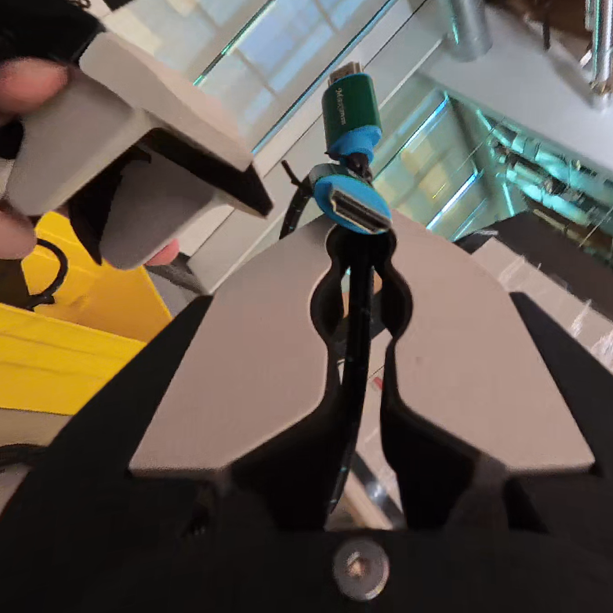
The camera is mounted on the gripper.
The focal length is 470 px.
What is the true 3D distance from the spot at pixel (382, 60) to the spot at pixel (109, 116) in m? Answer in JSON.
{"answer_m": 3.92}
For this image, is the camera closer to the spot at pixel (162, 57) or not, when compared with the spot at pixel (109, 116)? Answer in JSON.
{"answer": false}
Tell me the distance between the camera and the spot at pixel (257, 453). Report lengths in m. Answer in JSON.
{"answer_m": 0.07}
